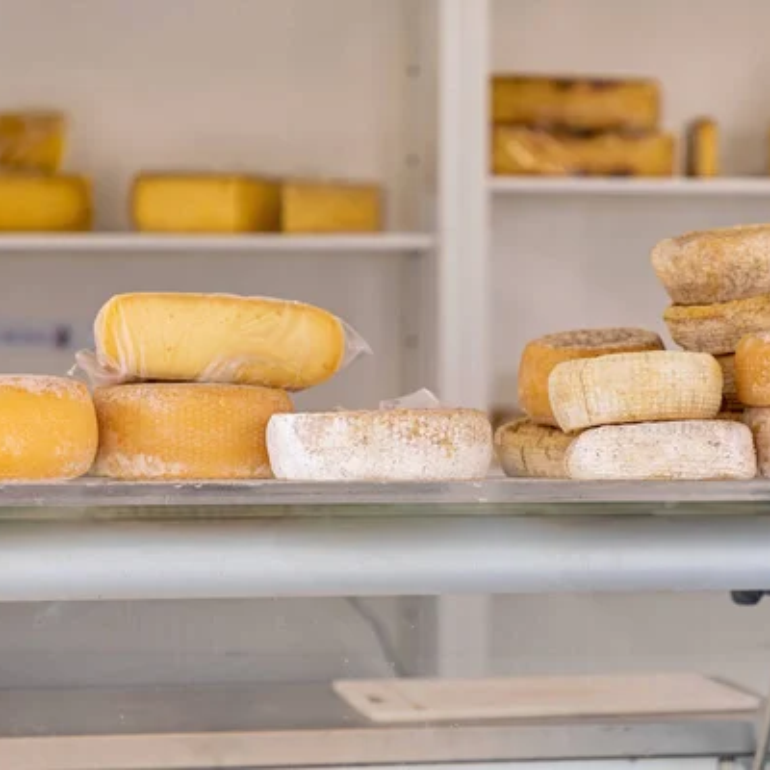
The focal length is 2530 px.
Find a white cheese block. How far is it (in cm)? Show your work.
Position in the image: (382, 445)
Endpoints: (268, 447), (491, 443)
Apparent size = √((491 - 268)² + (447 - 443)²) = 223 px
Actual size ≈ 16.0 cm
Distance from the camera = focal length × actual size / apparent size = 2530 × 16.0 / 223 = 181.5 cm
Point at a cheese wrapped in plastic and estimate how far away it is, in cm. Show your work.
Position in the image: (220, 339)
Endpoints: (97, 339), (366, 343)
Apparent size = √((366 - 97)² + (343 - 339)²) = 269 px
Actual size ≈ 20.4 cm
Distance from the camera = focal length × actual size / apparent size = 2530 × 20.4 / 269 = 191.9 cm
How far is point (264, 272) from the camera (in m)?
3.926
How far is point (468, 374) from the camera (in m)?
3.636
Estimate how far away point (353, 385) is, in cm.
395.8
